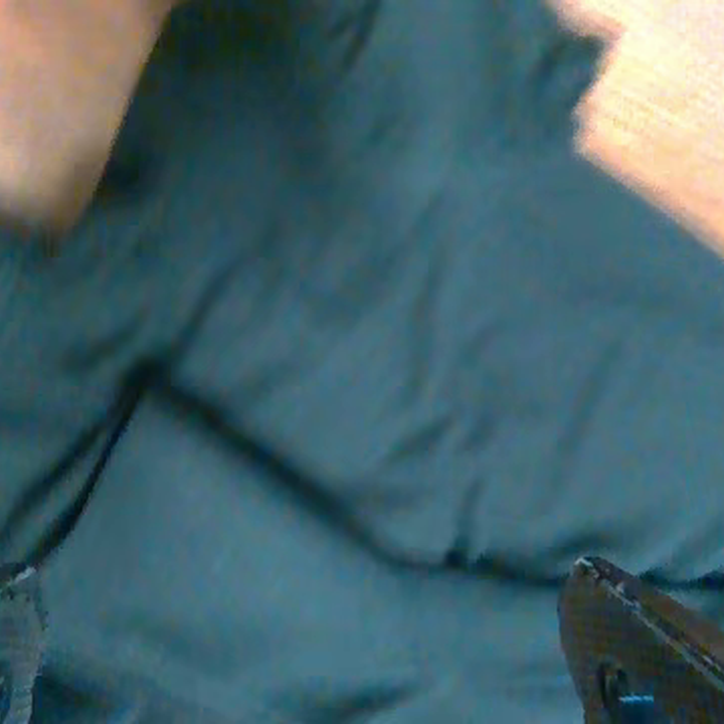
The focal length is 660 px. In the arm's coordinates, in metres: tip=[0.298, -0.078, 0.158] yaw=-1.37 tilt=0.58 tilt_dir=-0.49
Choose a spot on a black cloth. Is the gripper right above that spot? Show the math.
Black cloth: at (511, 391)
Spot straight below the gripper: (133, 438)
Error right in the image ≈ 0.181 m
Error up in the image ≈ 0.015 m
Image right, in the arm's axes = (cos(yaw), sin(yaw)) = (cos(-1.37), sin(-1.37)) = (0.199, -0.980)
Image up, in the arm's axes = (-sin(yaw), cos(yaw)) = (0.980, 0.199)
Move = error right × image right + error up × image up = 0.181 × (0.199, -0.980) + 0.015 × (0.980, 0.199) = (0.051, -0.174) m
New position = tip + move = (0.298, -0.078) + (0.051, -0.174) = (0.349, -0.252) m
Distance to move = √(0.051² + (-0.174)²) = 0.181 m
Lined up (within 0.02 m)? 0.181 ≥ 0.02, so no
